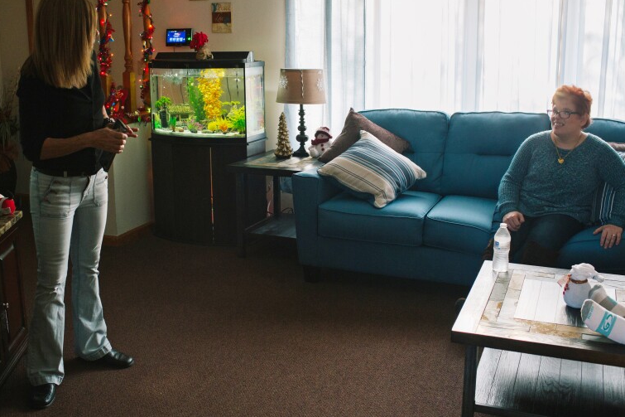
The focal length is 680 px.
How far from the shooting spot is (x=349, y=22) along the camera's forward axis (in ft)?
14.9

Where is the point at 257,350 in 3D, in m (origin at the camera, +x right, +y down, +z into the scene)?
(-0.25, 0.64, 3.08)

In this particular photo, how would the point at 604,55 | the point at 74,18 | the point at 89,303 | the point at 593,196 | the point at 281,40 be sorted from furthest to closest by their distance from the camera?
1. the point at 281,40
2. the point at 604,55
3. the point at 593,196
4. the point at 89,303
5. the point at 74,18

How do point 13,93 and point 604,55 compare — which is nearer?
point 604,55

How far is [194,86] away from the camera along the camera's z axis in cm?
456

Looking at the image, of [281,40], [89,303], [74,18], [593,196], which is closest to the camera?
[74,18]

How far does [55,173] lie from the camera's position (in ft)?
8.12

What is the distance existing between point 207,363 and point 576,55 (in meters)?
2.84

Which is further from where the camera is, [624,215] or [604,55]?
[604,55]

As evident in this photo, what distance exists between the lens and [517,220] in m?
3.34

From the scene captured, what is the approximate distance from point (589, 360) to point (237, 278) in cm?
233

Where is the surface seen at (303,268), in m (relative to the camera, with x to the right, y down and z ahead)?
(-0.06, 0.36, 4.08)

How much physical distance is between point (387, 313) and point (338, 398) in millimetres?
909

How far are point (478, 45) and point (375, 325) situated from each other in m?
1.99

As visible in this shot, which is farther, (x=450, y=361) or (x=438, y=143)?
(x=438, y=143)

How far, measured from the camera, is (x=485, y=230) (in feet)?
11.4

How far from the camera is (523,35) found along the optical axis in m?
4.20

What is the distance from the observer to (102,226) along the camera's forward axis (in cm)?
271

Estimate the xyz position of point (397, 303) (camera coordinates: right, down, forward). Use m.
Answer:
(0.46, 0.50, 3.65)

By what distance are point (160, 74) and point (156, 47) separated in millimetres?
589

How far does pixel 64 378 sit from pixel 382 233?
5.69 ft

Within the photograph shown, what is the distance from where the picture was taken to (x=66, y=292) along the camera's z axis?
3775mm

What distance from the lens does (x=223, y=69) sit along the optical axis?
4473 mm
